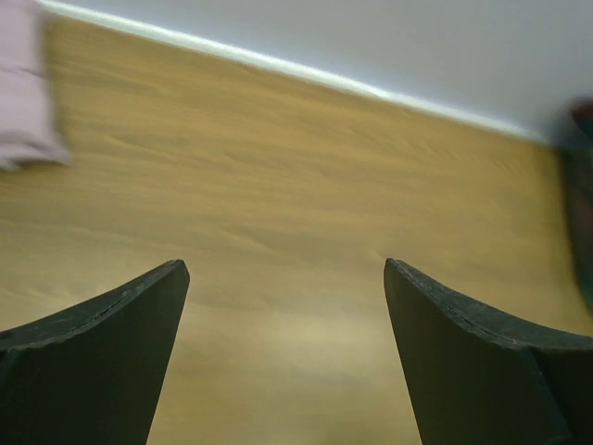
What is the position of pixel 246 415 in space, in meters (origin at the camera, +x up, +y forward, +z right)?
(-0.182, 0.349, -0.050)

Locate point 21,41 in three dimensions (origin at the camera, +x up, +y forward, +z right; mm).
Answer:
(195, 375, -290)

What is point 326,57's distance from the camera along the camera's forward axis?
0.497 metres

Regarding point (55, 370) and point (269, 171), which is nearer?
point (55, 370)

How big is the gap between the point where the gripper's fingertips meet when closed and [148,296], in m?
0.056

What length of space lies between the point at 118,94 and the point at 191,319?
267 mm

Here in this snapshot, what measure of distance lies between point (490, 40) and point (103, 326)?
0.545 m

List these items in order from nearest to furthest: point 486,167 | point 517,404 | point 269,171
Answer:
1. point 517,404
2. point 269,171
3. point 486,167

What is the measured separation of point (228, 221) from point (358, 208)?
6.52 inches

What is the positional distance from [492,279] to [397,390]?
0.212 metres

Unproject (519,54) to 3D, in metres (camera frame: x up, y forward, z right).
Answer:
(0.233, 0.481, 0.296)

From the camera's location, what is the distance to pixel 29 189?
1.147ft

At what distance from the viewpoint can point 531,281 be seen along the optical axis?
0.517 meters

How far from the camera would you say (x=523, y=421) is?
0.062 m

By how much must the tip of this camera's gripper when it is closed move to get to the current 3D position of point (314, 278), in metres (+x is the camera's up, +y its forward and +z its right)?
(-0.042, 0.265, 0.024)

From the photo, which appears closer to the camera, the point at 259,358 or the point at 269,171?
the point at 259,358

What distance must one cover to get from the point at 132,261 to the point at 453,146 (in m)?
0.473

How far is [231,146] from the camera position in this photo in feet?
1.422

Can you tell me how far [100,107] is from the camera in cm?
39.8

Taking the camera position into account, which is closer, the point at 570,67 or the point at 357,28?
the point at 357,28

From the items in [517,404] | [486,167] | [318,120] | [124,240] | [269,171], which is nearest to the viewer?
[517,404]

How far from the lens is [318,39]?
0.469 meters

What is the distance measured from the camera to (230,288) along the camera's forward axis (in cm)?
38.1

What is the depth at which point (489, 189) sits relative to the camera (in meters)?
0.547

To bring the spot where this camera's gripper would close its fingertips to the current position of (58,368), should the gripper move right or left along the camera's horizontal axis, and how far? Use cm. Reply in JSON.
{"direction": "left", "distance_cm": 4.1}

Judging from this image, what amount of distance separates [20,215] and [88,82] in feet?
0.542

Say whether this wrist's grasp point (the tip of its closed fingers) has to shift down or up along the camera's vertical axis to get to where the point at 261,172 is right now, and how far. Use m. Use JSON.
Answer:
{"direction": "up", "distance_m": 0.082}
